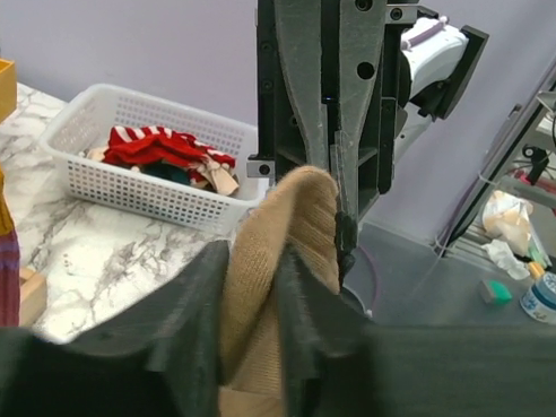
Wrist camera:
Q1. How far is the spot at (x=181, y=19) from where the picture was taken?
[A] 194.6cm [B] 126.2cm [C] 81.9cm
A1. C

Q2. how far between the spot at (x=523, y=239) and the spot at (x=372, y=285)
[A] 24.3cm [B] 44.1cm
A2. B

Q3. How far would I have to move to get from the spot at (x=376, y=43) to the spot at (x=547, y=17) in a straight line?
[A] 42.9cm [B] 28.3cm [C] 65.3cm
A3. C

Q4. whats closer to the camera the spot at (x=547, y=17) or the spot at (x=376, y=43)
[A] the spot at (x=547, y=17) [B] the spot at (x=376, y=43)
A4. B

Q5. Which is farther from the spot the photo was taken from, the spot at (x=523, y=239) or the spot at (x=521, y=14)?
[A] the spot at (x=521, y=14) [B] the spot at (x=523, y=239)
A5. B

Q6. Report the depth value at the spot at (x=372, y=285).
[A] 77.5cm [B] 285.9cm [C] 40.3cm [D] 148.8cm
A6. A

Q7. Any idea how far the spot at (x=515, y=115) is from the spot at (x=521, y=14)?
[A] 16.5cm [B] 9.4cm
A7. A

